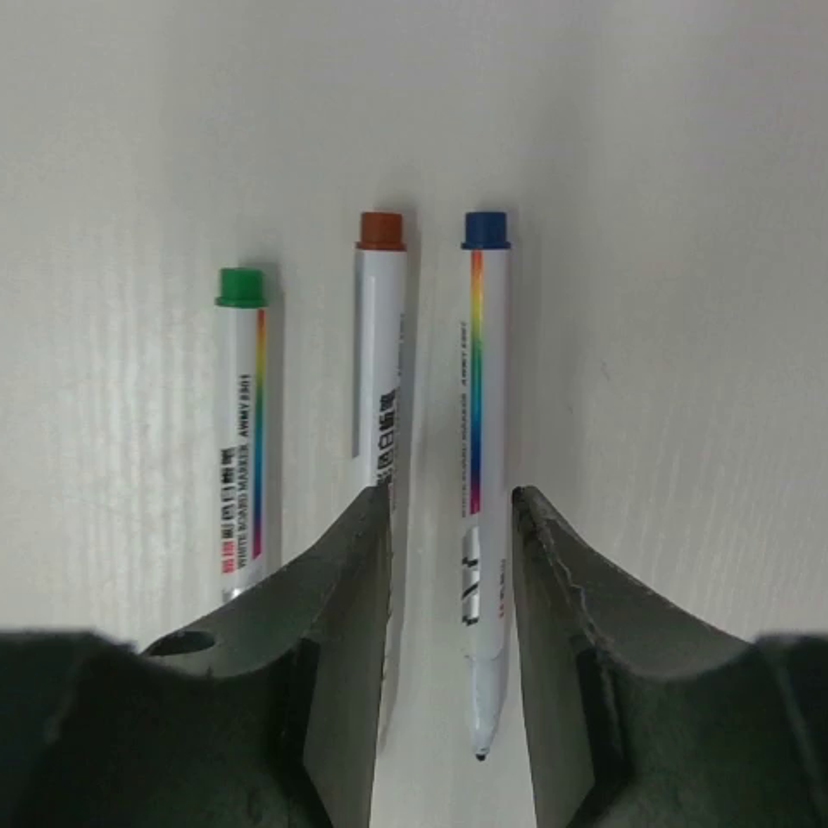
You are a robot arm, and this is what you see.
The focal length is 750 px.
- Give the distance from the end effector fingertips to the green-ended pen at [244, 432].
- My estimate: 4.9 centimeters.
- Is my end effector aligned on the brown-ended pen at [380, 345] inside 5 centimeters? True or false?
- True
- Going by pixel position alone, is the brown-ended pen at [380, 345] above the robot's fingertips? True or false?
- True.
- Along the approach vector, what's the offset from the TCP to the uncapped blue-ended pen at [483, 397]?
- About 2.4 centimeters, forward only.
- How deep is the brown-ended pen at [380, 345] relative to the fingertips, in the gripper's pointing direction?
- Close to 3.1 centimeters.
